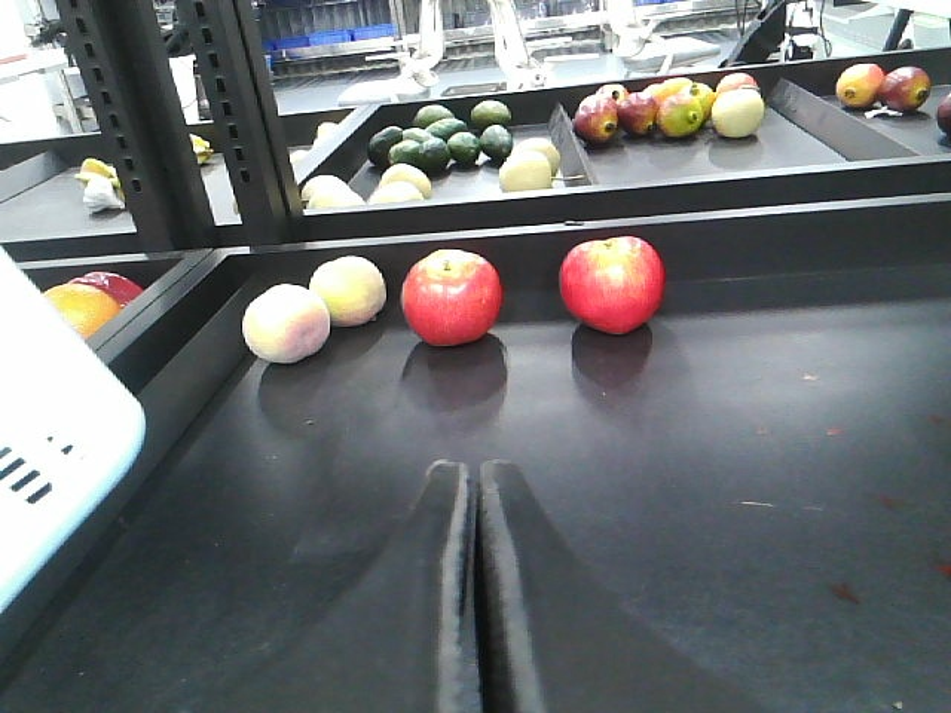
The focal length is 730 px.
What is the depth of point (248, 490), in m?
0.559
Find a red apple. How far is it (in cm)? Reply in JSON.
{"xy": [450, 297], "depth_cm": 68.1}
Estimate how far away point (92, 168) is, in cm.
141.6
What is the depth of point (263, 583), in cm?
47.1
